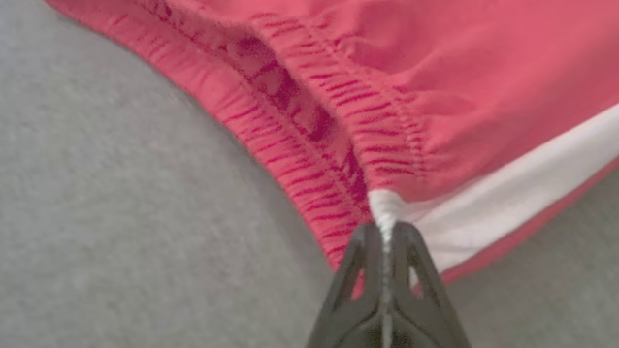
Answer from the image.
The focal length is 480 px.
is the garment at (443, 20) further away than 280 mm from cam no
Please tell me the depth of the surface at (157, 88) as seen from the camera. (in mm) 179 mm
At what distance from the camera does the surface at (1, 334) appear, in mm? 133 mm
